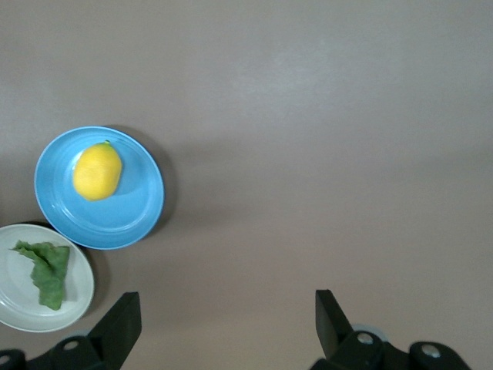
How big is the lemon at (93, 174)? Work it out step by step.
Real size ≈ 7.0 cm
Opposite edges: (73, 184), (120, 161)
Apparent size = √((120 - 73)² + (184 - 161)²) = 52 px
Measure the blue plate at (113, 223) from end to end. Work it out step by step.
Real size ≈ 19.4 cm
Opposite edges: (53, 141), (146, 234)
Apparent size = √((146 - 53)² + (234 - 141)²) = 132 px
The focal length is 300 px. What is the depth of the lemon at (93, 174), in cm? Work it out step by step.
Distance from the camera = focal length × real size / apparent size = 300 × 7.0 / 52 = 40.4 cm
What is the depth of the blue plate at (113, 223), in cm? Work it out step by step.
Distance from the camera = focal length × real size / apparent size = 300 × 19.4 / 132 = 44.1 cm
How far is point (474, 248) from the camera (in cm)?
51.4
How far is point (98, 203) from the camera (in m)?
0.473
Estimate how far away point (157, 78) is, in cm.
44.6
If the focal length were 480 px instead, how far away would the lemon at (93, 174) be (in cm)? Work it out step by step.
Distance from the camera = focal length × real size / apparent size = 480 × 7.0 / 52 = 64.6 cm
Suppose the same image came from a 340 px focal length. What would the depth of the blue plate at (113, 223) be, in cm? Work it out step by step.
Distance from the camera = focal length × real size / apparent size = 340 × 19.4 / 132 = 50.0 cm
